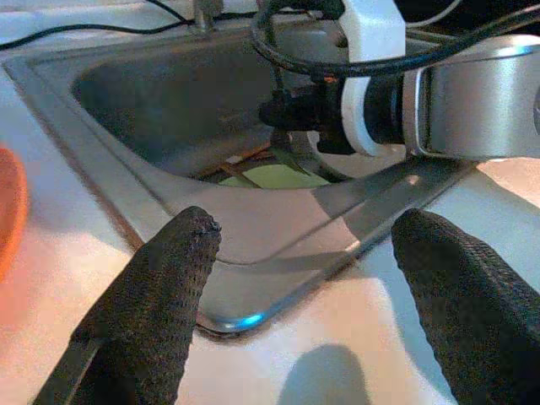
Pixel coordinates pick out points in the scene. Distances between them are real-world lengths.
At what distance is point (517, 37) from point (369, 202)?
3.86 inches

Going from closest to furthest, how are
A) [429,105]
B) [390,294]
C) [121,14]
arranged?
1. [390,294]
2. [429,105]
3. [121,14]

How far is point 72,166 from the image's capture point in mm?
208

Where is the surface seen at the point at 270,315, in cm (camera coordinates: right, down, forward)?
(0.0, 4.0, 12.1)

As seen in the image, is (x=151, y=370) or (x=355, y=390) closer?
(x=151, y=370)

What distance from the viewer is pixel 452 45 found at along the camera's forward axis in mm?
135

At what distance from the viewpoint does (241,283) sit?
130 millimetres

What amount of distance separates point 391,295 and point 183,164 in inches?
16.51

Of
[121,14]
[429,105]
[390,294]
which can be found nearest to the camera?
[390,294]

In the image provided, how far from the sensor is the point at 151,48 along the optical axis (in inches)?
16.89

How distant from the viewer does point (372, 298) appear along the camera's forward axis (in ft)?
0.450

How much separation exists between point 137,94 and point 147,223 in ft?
1.052

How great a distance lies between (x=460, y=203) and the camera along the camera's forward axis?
0.195 meters

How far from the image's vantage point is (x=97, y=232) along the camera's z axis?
0.536 ft

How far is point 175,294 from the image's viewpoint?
72 mm

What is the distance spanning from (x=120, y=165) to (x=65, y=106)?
120 mm

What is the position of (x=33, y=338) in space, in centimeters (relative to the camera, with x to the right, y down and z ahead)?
(-8.4, 4.7, 12.0)

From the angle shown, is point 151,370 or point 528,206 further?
point 528,206

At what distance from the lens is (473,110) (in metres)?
0.164

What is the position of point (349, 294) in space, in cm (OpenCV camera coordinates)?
(3.2, 3.7, 13.8)

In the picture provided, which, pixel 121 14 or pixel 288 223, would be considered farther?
pixel 121 14

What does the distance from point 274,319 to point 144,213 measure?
0.270 feet

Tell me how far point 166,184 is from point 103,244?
0.154ft
